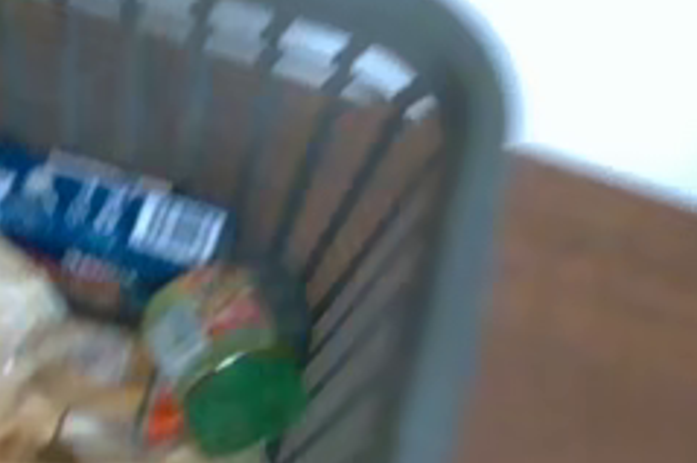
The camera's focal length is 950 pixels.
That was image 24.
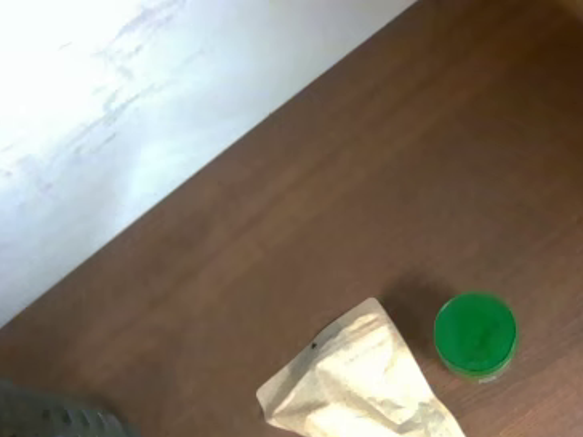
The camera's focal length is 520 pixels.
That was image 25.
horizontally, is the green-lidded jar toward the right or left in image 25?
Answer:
right
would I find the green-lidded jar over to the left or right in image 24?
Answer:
left
